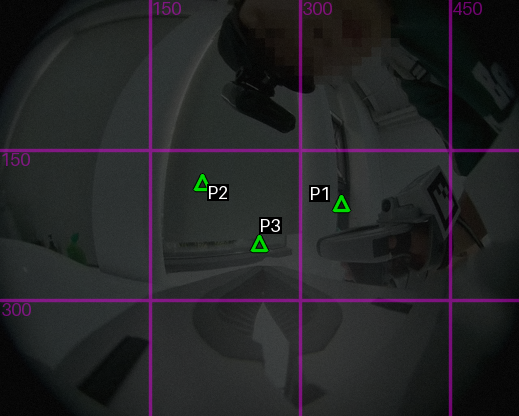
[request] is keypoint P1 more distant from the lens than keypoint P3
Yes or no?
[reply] Yes
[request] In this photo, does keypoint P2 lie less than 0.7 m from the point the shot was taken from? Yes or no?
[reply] Yes
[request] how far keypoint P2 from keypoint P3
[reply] 0.619 m
